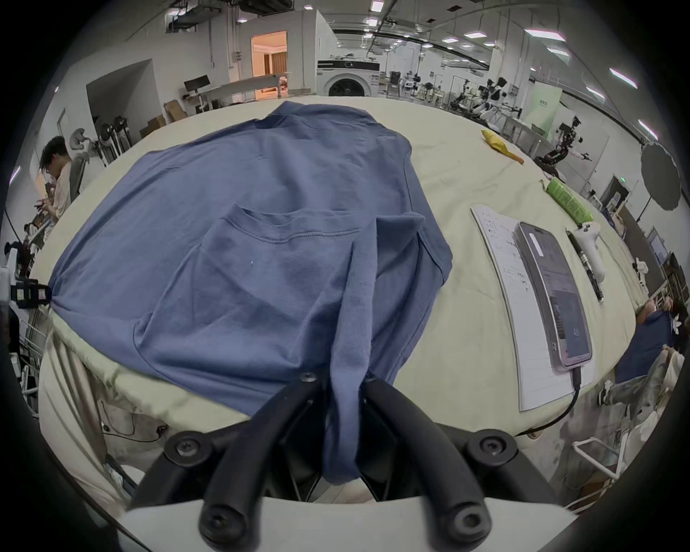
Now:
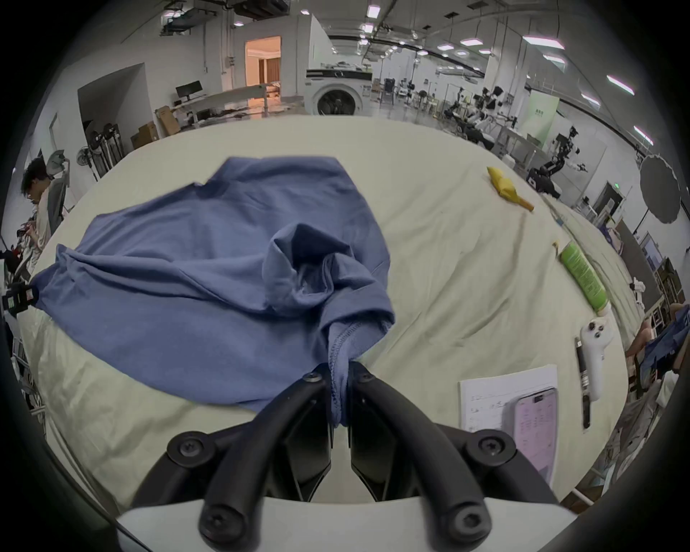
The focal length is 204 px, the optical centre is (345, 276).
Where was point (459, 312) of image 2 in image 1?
[461, 181]
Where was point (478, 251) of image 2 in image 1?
[471, 163]
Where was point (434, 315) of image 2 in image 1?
[443, 178]
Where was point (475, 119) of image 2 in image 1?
[481, 109]
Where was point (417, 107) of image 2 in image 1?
[423, 99]
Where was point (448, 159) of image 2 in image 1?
[448, 124]
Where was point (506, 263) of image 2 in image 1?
[495, 174]
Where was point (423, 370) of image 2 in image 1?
[442, 197]
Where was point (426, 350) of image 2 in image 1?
[442, 190]
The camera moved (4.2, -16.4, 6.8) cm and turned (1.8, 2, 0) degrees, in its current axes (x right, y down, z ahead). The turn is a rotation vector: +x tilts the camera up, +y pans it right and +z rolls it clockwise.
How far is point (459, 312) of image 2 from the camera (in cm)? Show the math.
Match in image 1: (461, 181)
Lens distortion: too large to triangulate
Depth by eye ≈ 18.3 cm
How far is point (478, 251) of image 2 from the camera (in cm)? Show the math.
Match in image 1: (471, 163)
Lens distortion: too large to triangulate
Depth by eye ≈ 23.7 cm
